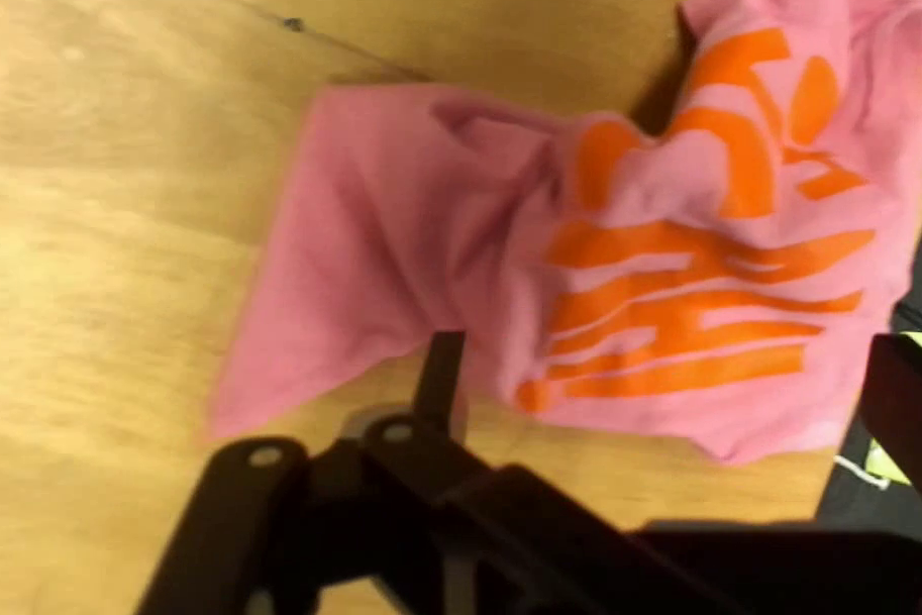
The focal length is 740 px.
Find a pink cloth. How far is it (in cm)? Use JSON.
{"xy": [668, 275], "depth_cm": 24.1}
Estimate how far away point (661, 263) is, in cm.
23.5
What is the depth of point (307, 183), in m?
0.247
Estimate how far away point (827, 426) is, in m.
0.315
